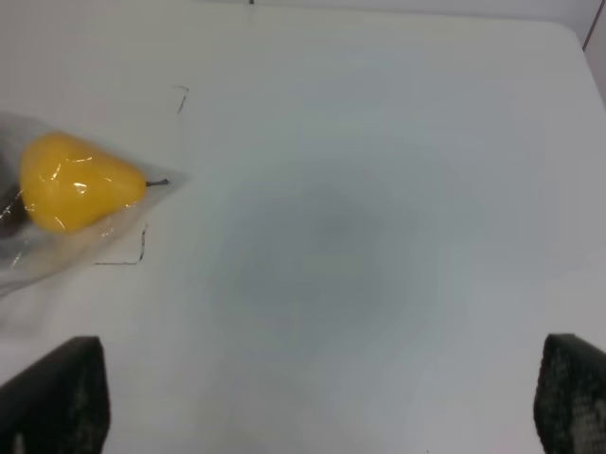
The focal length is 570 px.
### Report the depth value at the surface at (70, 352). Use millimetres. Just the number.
108

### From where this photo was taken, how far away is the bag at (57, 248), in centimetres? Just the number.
46.7

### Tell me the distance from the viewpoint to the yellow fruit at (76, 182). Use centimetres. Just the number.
44.1

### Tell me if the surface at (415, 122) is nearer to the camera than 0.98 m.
Yes

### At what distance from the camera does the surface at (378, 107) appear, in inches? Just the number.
22.7

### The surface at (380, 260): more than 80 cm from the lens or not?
No

